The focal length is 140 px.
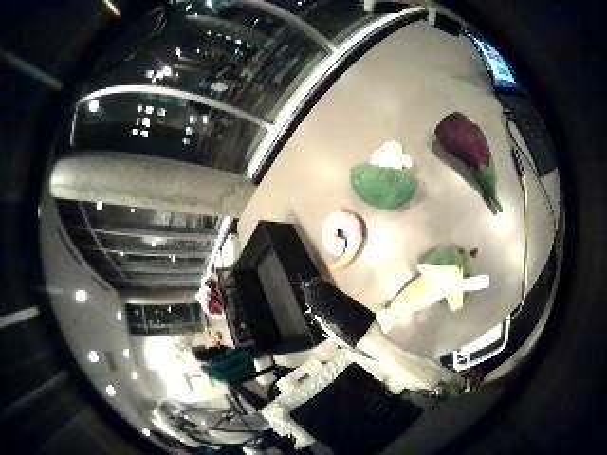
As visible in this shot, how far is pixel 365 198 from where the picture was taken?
288mm

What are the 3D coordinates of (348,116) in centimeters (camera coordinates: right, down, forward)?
(16.2, -36.9, 40.3)

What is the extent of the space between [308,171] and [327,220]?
0.23 metres

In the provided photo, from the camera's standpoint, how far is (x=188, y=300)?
4.36 m

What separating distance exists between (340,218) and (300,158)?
338 millimetres

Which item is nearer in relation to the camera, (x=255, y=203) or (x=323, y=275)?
(x=323, y=275)

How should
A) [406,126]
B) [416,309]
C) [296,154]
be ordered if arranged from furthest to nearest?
1. [296,154]
2. [406,126]
3. [416,309]

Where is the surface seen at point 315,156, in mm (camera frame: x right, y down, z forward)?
(56, -252, 499)

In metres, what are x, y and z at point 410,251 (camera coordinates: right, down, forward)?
(0.245, 0.060, 0.267)

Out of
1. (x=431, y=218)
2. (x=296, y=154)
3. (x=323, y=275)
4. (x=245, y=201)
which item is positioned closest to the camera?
(x=431, y=218)

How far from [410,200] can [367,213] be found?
11.4 centimetres

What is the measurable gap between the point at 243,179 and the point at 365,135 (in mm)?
1701

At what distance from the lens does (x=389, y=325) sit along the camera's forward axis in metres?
0.27

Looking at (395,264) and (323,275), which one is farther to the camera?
(323,275)

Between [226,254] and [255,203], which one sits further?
[226,254]

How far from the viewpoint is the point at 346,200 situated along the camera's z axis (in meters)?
0.40

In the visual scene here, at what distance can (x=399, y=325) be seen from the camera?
25.3cm

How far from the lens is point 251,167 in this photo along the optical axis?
6.218 feet

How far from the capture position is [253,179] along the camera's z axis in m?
1.87

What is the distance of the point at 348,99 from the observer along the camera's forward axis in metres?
0.40

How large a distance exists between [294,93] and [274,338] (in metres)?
2.16

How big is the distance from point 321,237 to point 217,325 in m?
2.24

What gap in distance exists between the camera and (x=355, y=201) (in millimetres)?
379
